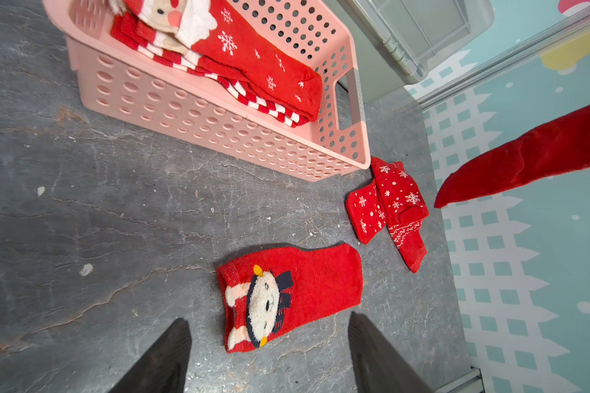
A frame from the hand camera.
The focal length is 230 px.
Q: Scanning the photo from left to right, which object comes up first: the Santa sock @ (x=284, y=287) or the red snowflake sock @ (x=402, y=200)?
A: The Santa sock
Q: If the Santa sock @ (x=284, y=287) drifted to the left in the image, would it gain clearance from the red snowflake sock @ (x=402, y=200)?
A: Yes
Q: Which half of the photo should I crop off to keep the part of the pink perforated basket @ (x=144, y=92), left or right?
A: Right
